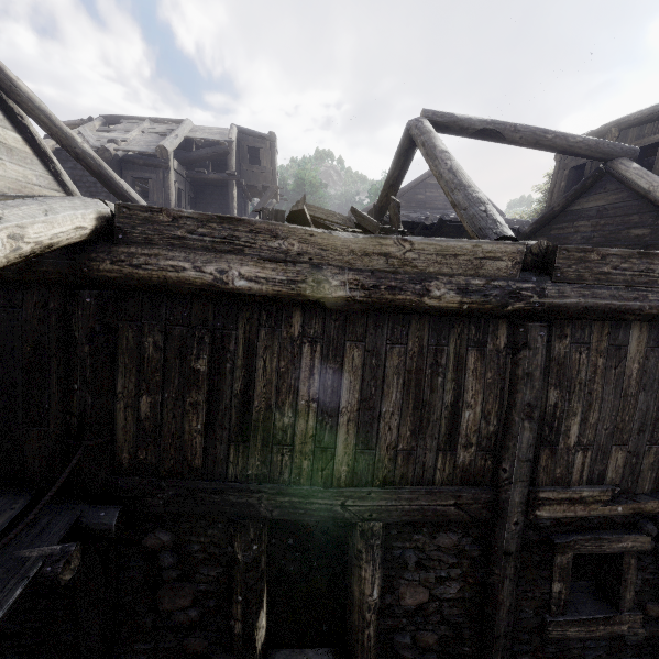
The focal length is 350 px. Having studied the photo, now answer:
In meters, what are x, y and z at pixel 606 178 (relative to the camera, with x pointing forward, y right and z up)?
(8.53, 6.59, 3.59)

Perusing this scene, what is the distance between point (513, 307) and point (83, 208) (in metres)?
4.41

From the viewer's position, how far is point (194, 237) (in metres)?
3.52

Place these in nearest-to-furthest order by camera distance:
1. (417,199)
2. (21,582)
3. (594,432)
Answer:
(21,582), (594,432), (417,199)

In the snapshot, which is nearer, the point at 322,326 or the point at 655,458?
the point at 322,326

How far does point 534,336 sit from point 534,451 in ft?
4.60

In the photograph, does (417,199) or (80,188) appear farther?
(417,199)

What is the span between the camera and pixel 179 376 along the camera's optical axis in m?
3.73

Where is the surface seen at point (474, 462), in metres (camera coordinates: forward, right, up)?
(4.25, 1.73, -1.59)

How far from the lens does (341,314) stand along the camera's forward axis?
3863 millimetres

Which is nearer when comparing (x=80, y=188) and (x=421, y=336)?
(x=421, y=336)

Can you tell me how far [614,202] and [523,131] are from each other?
2.68 meters

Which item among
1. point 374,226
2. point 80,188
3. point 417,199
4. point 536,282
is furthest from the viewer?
point 417,199

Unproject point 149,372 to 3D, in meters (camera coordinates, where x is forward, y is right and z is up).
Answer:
(3.65, -1.89, -0.45)

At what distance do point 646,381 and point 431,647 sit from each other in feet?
14.1

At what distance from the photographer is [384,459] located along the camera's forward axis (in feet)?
13.6

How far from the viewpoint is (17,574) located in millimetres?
2848

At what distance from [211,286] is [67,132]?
7659mm

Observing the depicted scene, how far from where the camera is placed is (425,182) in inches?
865

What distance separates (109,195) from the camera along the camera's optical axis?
1527 cm

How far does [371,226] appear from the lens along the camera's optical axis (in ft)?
22.8

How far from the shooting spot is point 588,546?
4.51 m

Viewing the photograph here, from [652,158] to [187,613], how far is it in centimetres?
1970
